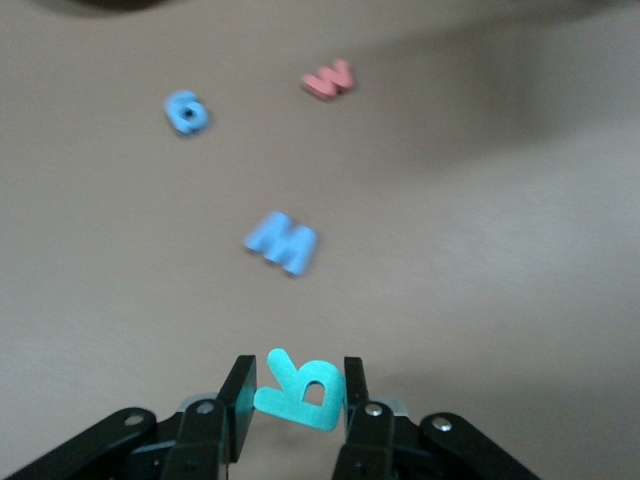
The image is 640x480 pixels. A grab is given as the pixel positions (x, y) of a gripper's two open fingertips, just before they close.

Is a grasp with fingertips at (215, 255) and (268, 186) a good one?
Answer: No

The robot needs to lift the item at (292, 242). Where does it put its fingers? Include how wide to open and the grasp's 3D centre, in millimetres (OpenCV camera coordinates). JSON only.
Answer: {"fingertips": [[262, 277], [306, 212]], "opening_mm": 52, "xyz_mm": [-24, 0, 251]}

